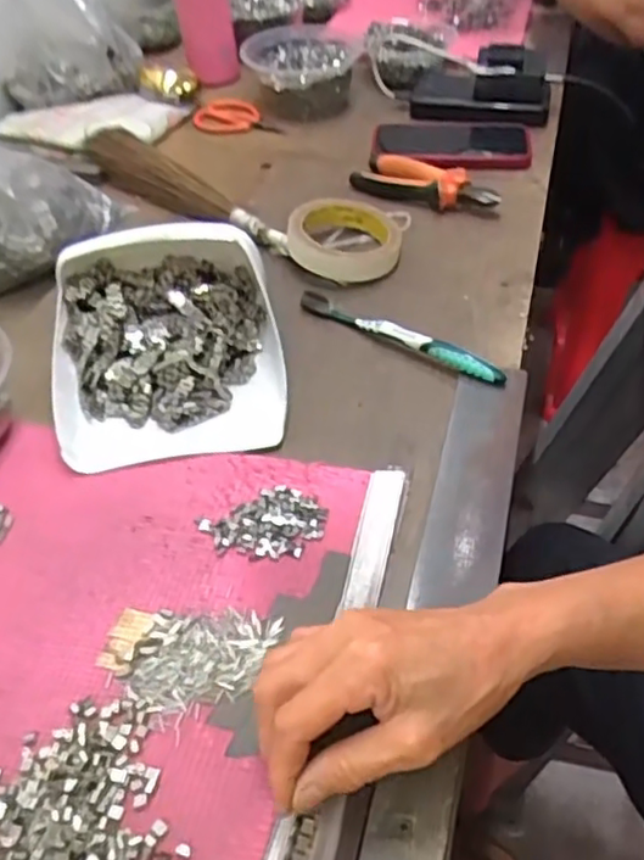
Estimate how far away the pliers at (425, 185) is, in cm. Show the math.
Edge pixels: (353, 171), (500, 202)
Real span across the line of sight ~ 14.6 cm
Span in pixels = sqrt((500 - 353)**2 + (202 - 171)**2) = 150 px
Focal length ~ 760 px
Distance = focal length * real span / span in pixels = 760 * 14.6 / 150 = 74.0 cm
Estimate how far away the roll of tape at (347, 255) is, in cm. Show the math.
Edge pixels: (286, 240), (402, 240)
Real span across the line of sight ~ 10.2 cm
Span in pixels = 402 - 286 = 116 px
Distance = focal length * real span / span in pixels = 760 * 10.2 / 116 = 66.8 cm
